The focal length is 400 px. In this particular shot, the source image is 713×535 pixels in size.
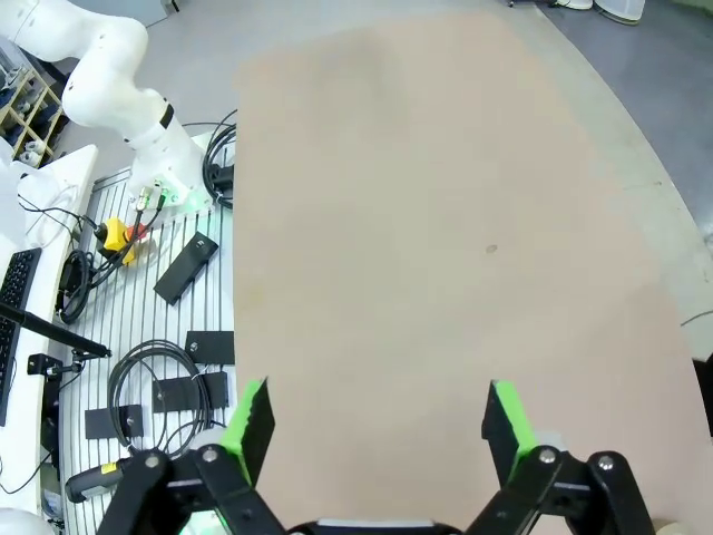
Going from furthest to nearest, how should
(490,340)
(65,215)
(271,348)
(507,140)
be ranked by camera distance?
(65,215)
(507,140)
(271,348)
(490,340)

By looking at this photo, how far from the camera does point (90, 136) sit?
7.339 feet

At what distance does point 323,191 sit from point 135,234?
441 mm

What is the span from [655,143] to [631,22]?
1.341 meters

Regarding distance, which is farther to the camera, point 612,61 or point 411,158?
point 612,61

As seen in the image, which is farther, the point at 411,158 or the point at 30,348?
the point at 30,348

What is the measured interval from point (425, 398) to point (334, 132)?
44.2cm

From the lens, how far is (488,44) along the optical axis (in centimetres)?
68.7

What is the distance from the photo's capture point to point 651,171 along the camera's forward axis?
147.9 centimetres

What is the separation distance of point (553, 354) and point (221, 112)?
2.103m

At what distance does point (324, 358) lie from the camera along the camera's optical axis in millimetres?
477

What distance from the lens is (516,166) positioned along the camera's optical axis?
0.548 meters

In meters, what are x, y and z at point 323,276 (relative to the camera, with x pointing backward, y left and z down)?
(-0.523, 0.044, -0.001)

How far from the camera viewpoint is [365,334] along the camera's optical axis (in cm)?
48.1

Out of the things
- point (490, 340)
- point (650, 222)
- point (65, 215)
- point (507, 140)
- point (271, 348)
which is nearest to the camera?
point (490, 340)

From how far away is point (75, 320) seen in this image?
2.433ft

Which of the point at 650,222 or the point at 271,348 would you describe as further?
the point at 650,222

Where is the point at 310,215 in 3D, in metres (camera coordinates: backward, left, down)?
(-0.568, 0.067, -0.089)

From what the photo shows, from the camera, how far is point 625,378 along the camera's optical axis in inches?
15.77

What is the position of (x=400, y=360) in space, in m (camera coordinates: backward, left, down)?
(-0.461, -0.051, 0.098)

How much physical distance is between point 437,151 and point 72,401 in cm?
85.5

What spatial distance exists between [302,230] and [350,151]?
0.515 feet

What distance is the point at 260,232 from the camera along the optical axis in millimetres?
571
